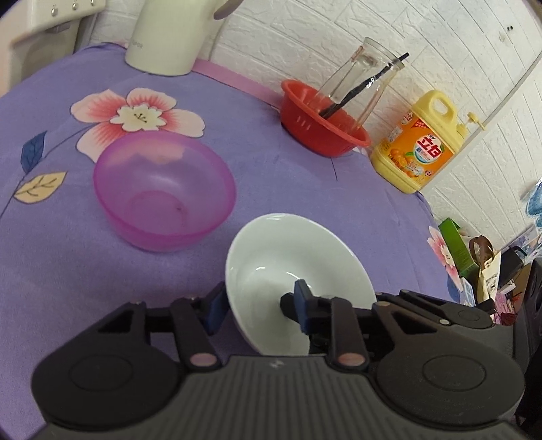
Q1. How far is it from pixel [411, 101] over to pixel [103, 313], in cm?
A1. roughly 63.9cm

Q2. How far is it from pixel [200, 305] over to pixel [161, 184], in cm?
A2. roughly 13.3cm

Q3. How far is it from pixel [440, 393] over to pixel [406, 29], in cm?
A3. roughly 57.9cm

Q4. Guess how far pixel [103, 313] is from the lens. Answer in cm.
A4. It's roughly 11.7cm from the lens.

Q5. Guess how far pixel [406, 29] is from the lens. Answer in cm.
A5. It's roughly 34.7cm from the lens.

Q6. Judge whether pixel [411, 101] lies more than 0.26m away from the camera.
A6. yep

